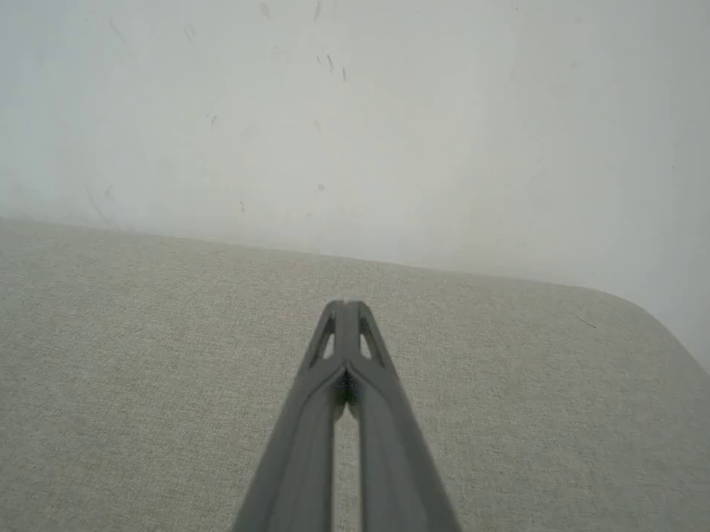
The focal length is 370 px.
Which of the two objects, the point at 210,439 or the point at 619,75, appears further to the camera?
the point at 619,75

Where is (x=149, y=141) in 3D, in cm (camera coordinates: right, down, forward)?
(-30.3, -18.3, 52.7)

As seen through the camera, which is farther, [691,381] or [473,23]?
[473,23]

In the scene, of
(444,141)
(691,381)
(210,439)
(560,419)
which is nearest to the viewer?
(210,439)

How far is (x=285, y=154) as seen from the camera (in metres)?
0.52

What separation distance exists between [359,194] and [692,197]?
46.2cm

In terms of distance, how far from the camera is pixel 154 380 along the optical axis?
0.26 metres

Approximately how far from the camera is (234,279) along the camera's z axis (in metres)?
0.38

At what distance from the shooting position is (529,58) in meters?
0.42

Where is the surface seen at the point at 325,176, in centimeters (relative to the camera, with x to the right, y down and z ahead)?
(-4.3, -13.0, 53.1)

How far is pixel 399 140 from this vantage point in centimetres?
49.2

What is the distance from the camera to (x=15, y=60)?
1.571 ft

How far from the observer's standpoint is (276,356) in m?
0.29

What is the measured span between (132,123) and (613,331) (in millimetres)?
669

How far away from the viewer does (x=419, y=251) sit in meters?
0.58

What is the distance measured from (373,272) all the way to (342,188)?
166mm

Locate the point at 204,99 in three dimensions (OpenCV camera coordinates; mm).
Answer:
(-203, -225, 485)

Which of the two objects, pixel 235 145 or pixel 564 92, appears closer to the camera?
pixel 564 92

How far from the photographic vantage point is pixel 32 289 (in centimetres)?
33.4

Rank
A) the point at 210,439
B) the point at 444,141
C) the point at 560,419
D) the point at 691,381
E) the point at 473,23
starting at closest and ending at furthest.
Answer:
the point at 210,439
the point at 560,419
the point at 691,381
the point at 473,23
the point at 444,141

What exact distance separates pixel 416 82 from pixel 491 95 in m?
0.09

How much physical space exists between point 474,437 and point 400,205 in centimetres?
35.9

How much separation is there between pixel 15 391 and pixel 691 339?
35.82 inches
